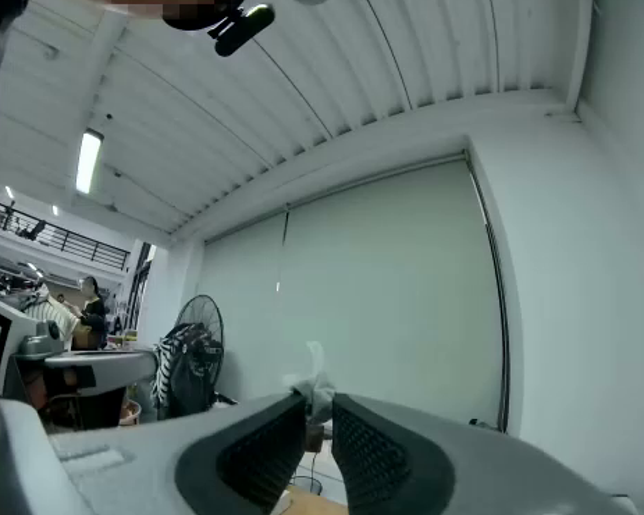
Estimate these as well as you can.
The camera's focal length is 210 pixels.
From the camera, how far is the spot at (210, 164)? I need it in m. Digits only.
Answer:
2.118
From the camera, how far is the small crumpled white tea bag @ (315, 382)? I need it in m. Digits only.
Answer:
0.100
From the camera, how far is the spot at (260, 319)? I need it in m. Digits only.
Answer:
1.908
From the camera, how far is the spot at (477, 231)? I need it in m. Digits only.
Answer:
1.212
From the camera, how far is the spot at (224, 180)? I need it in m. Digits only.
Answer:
2.352
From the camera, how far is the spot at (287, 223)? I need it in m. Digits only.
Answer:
2.166
